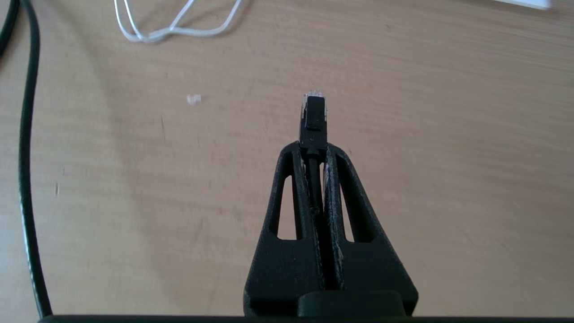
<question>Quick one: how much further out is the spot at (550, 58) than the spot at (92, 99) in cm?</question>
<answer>5.6</answer>
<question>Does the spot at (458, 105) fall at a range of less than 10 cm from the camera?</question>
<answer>No</answer>
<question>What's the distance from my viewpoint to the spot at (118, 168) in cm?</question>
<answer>21.4</answer>
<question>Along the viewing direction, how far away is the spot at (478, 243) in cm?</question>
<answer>23.1</answer>
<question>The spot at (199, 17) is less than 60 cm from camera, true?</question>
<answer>Yes</answer>
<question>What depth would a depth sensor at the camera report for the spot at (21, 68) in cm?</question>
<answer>22.2</answer>
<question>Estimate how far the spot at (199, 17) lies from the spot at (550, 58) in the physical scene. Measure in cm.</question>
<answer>32.9</answer>
